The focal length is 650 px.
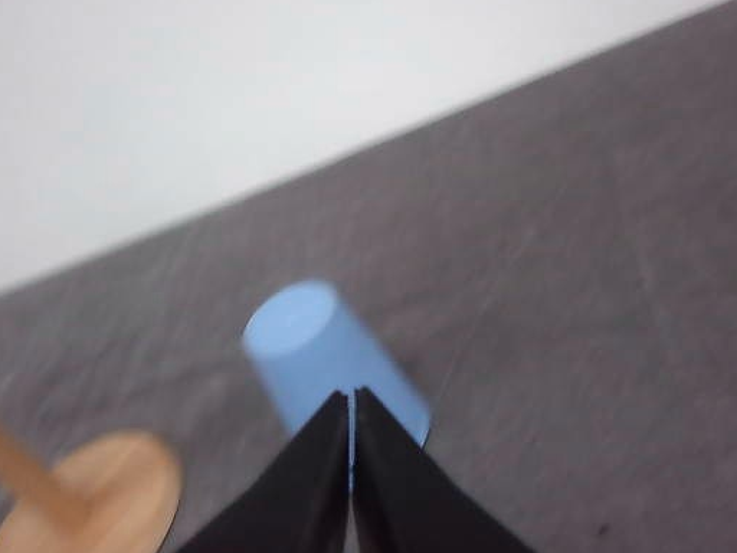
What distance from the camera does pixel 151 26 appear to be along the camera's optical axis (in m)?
0.684

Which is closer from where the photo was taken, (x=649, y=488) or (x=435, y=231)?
(x=649, y=488)

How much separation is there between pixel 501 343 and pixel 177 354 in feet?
0.973

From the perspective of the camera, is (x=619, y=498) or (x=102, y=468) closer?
(x=619, y=498)

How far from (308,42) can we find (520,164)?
27.5cm

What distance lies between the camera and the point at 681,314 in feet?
1.290

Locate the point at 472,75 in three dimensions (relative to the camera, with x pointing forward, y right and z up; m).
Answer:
(0.726, 0.117, 0.225)

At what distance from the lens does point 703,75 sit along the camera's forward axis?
0.585 m

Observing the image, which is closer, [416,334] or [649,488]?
[649,488]

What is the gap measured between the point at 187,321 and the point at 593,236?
367 mm

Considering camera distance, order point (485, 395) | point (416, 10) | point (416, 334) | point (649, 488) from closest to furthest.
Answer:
1. point (649, 488)
2. point (485, 395)
3. point (416, 334)
4. point (416, 10)

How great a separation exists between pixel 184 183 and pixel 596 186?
1.613ft

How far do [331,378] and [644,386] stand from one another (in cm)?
17.2

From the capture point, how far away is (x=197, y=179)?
79.1 centimetres

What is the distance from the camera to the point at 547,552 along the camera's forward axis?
0.317m

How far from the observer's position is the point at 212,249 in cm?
71.3

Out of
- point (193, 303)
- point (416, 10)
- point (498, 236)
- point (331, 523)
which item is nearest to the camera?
point (331, 523)

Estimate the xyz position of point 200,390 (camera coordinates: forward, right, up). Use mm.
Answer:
(523, -135, -92)

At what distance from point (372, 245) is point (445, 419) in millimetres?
223

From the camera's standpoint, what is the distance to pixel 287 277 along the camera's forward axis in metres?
0.606

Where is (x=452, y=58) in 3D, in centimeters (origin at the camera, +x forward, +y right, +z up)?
(71.3, 9.3, 24.0)

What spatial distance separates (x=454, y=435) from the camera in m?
0.391

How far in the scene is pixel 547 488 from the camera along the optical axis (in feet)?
1.124
